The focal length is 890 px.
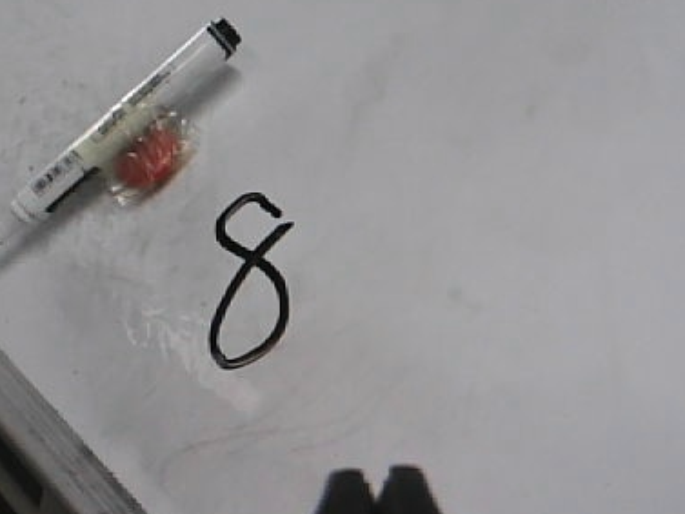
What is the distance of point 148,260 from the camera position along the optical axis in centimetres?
36.8

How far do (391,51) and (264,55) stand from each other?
58 millimetres

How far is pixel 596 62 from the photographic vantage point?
0.333 meters

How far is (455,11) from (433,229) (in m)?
0.097

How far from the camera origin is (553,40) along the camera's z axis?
343 mm

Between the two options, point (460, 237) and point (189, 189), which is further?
point (189, 189)

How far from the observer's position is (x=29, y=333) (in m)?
0.373

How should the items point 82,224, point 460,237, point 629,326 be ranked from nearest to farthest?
point 629,326
point 460,237
point 82,224

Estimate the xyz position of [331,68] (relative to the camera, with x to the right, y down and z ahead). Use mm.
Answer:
(-4, -79, 375)

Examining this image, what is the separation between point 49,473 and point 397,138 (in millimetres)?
183

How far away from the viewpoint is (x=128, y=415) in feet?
1.121

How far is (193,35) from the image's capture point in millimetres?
381

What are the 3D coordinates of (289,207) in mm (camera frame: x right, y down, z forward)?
(-21, -19, 355)

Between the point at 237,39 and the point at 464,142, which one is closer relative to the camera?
the point at 464,142

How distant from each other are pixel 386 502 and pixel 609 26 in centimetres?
28.0

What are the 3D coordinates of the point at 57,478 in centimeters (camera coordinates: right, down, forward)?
(-10.6, 8.3, 33.5)

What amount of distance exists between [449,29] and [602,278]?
0.411ft

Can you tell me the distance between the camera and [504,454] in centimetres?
28.8

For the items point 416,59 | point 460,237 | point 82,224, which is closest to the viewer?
point 460,237

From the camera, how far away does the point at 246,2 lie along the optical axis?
0.405 metres

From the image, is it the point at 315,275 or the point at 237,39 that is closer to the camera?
the point at 315,275

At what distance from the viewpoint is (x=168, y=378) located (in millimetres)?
343

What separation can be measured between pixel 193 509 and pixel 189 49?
0.618 feet
